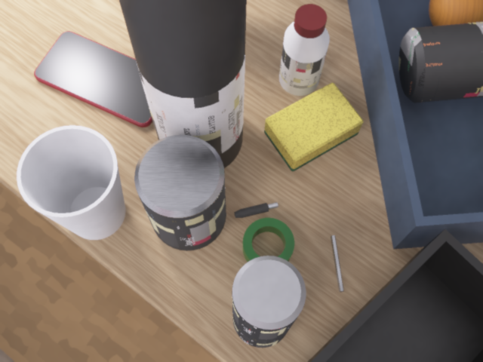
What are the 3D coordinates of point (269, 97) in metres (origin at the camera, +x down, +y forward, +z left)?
(-0.091, 0.618, -0.030)

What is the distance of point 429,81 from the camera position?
54.9cm

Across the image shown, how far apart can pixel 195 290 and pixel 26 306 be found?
86.9 cm

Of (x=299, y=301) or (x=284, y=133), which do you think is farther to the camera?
(x=284, y=133)

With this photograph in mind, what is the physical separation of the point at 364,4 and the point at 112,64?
0.278 meters

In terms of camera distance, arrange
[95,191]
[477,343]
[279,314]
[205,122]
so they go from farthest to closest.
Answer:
1. [95,191]
2. [477,343]
3. [205,122]
4. [279,314]

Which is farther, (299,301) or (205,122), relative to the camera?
(205,122)

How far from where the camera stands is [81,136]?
491 millimetres

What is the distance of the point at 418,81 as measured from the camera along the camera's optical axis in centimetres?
55.3

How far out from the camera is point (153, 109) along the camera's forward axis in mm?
489

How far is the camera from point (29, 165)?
480 mm

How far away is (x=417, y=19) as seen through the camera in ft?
2.150

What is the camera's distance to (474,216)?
0.490 metres

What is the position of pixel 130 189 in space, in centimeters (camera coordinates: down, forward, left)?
(0.9, 57.6, 11.2)

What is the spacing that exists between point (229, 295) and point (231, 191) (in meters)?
0.105

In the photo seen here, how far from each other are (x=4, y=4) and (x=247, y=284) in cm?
47.0

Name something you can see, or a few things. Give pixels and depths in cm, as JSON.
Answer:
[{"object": "plug", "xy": [255, 210], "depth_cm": 56.0}, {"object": "bottle", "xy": [304, 50], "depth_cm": 54.7}]

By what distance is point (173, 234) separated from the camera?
49.9 cm
